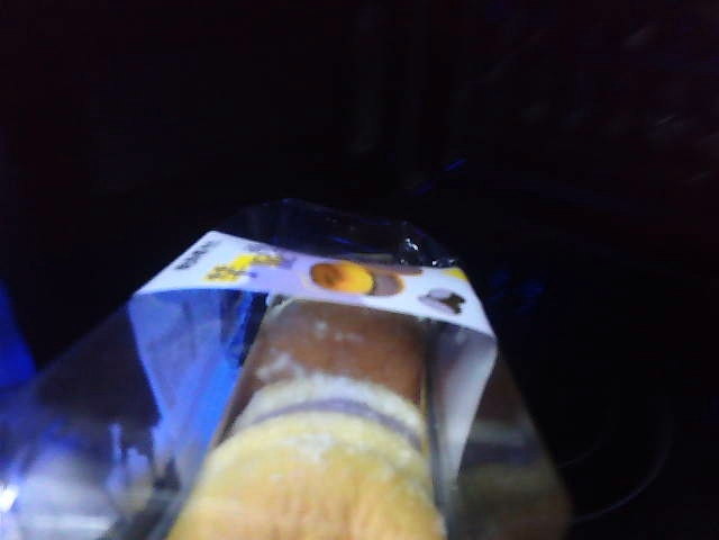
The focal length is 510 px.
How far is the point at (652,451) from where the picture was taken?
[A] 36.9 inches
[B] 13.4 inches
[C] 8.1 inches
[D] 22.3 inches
C
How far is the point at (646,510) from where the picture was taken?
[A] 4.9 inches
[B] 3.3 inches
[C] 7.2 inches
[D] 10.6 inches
C
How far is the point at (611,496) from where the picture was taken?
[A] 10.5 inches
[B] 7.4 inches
B
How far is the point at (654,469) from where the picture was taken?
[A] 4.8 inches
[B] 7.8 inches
B
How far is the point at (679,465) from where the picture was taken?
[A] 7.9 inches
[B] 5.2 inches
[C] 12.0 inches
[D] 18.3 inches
A
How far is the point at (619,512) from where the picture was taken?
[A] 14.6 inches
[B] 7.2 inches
B
